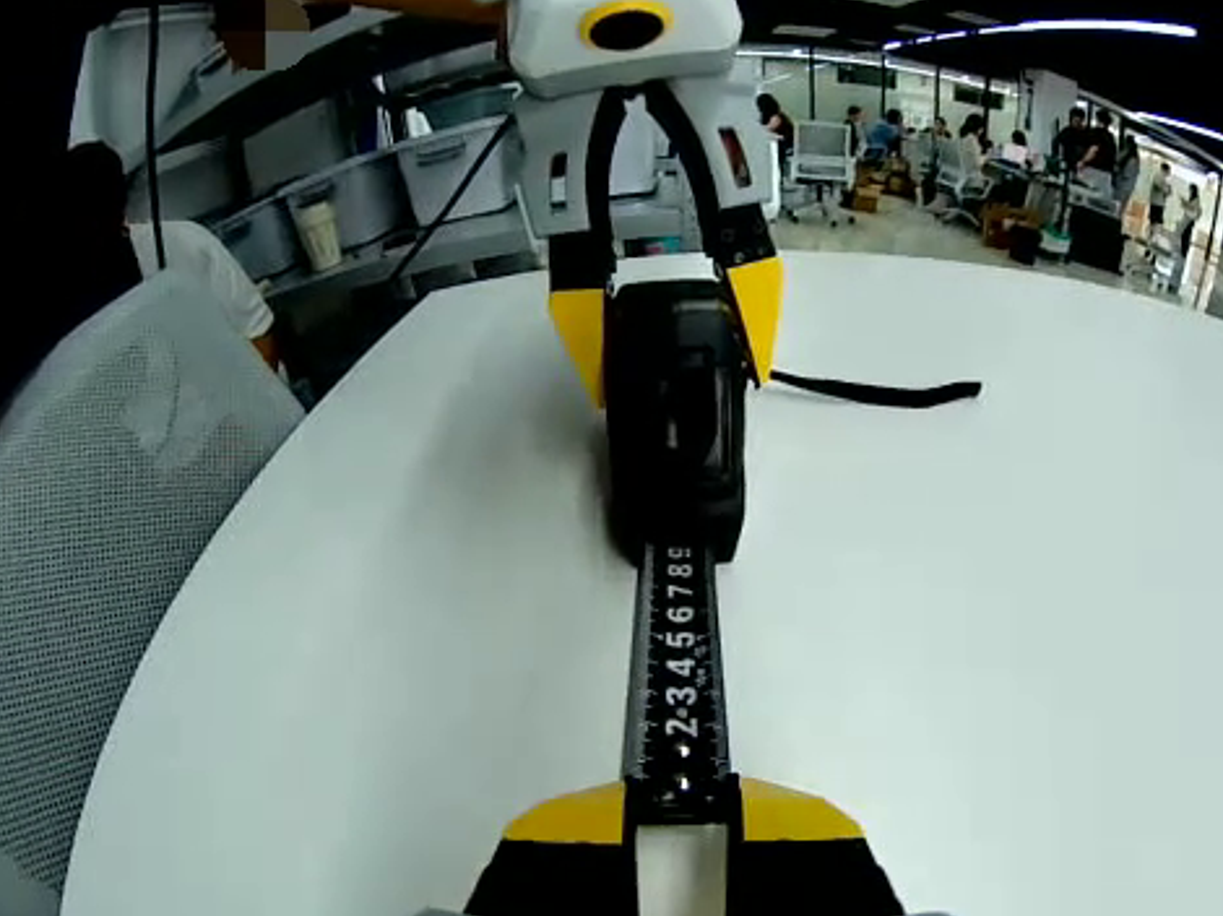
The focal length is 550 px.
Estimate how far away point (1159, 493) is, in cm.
20.9
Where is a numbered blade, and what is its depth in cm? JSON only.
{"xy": [675, 761], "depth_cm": 12.6}
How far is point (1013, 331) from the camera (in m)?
0.35
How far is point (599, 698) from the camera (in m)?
0.15
